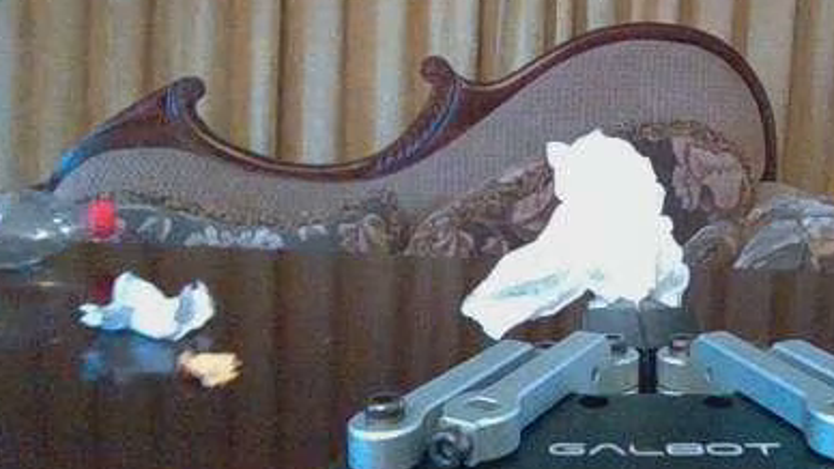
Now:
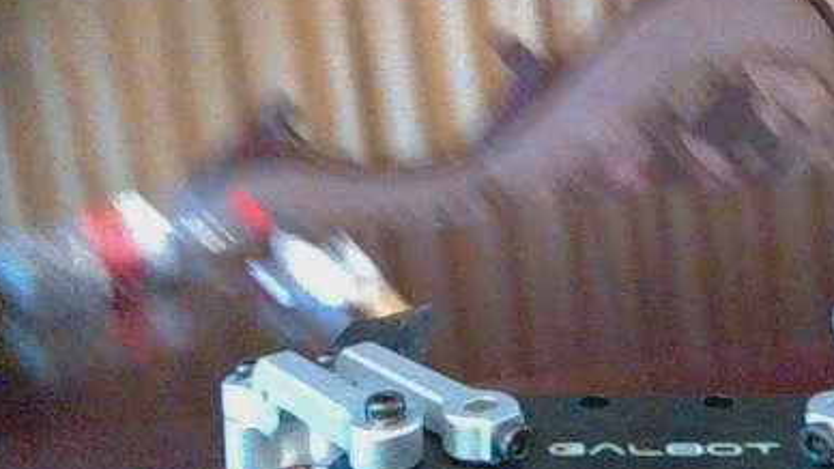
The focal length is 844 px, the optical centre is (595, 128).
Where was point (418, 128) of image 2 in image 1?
[327, 130]
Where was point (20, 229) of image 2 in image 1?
out of view
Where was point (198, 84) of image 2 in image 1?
[104, 41]
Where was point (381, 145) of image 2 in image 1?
[287, 142]
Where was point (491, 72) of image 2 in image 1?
[412, 85]
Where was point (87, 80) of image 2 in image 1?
out of view
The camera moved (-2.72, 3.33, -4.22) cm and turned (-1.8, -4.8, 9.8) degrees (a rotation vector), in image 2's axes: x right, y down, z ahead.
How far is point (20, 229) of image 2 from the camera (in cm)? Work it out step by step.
In image 1: out of view, so can't triangulate
Depth by eye ~ 250.5 cm
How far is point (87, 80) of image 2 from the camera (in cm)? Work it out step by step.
In image 1: out of view, so can't triangulate
Depth by eye ~ 249.9 cm
